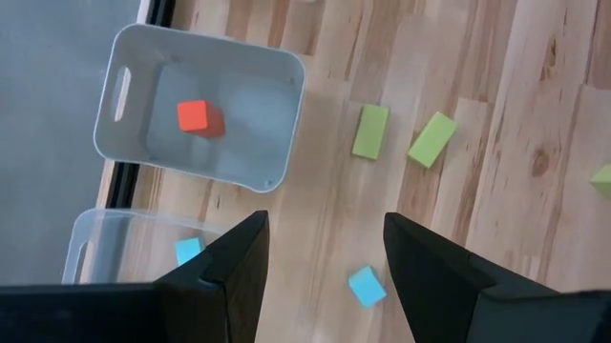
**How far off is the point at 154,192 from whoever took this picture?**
Close to 14.8 inches.

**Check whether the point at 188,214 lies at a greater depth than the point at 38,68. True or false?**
False.

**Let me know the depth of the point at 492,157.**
I'd estimate 14.0 inches.

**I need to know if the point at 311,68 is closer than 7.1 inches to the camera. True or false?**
False.

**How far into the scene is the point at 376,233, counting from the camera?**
Around 14.2 inches.

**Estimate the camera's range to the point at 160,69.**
Maybe 14.5 inches.

